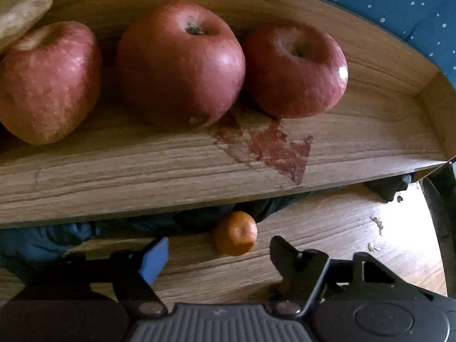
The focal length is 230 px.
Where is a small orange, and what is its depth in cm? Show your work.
Position in the image: (234, 234)
Endpoints: (219, 250), (252, 217)
Span in the image = sqrt((252 - 219)^2 + (250 - 217)^2) = 47 px
Physical span ≈ 3.2 cm
Depth = focal length * physical span / span in the image = 230 * 3.2 / 47 = 15.7 cm
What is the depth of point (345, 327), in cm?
4.4
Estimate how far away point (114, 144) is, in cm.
11.3
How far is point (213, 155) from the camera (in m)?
0.123
